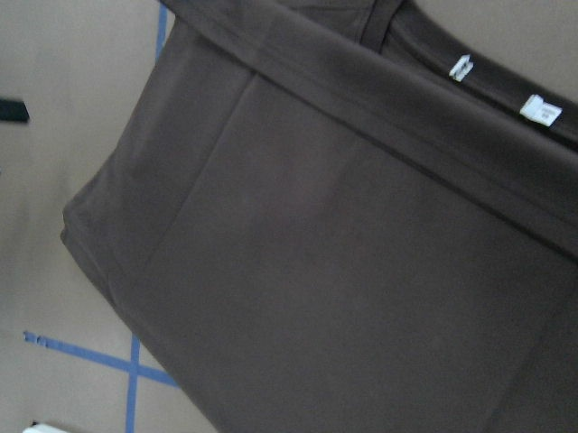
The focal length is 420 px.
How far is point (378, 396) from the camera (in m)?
0.282
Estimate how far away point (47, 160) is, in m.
0.439
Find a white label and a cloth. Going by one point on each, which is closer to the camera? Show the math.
White label: pixel (536, 110), depth ≈ 25.0 cm
Cloth: pixel (328, 225), depth ≈ 30.3 cm
Compare the depths: 25.0 < 30.3
Answer: white label
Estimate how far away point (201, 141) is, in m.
0.353
